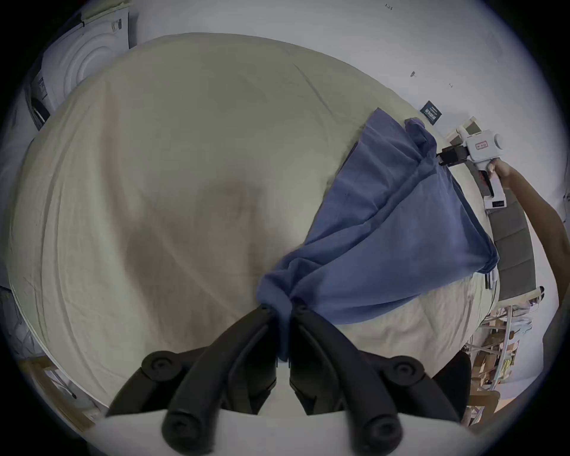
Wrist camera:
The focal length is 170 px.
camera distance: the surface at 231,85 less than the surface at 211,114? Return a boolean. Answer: false
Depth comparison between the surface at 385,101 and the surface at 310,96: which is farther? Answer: the surface at 385,101
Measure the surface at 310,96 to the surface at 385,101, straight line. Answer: 371 mm
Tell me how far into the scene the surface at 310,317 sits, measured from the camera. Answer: 81 mm
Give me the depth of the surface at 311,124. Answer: 184 mm
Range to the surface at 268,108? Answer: 173 mm
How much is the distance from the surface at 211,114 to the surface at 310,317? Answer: 210 mm
